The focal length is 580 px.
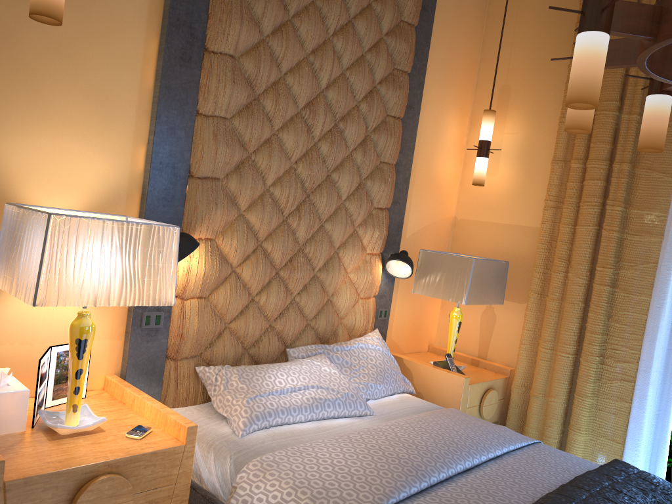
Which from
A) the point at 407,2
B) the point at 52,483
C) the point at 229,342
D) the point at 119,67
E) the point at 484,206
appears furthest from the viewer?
the point at 484,206

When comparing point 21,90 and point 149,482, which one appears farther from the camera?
point 21,90

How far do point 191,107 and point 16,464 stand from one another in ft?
5.37

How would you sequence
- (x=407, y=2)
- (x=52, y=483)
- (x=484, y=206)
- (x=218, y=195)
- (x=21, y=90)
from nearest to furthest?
(x=52, y=483), (x=21, y=90), (x=218, y=195), (x=407, y=2), (x=484, y=206)

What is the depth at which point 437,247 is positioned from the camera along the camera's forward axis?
14.5ft

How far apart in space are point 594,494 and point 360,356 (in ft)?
5.02

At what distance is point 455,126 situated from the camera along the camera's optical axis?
4.34 metres

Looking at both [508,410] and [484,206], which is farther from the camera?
[484,206]

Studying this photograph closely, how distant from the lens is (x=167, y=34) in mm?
2547

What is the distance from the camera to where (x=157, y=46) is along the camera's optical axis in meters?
2.58

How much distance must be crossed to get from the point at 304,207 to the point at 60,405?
1.57 m

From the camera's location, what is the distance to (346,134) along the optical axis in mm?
3404

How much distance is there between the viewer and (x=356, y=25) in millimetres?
3332

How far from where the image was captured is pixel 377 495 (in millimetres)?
2103

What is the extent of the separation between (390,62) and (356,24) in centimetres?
34

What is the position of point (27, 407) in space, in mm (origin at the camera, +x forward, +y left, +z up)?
(2075, 1101, -512)

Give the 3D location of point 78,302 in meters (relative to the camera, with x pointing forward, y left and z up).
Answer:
(1.90, 0.84, -0.12)

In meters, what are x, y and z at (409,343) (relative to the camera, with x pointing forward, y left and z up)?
(4.32, -0.54, -0.59)

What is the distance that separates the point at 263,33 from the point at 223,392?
177 cm

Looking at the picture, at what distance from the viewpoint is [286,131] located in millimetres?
3068

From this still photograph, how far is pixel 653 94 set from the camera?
211 centimetres

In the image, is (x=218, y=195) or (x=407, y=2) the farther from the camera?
(x=407, y=2)

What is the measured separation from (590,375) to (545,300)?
0.55 m
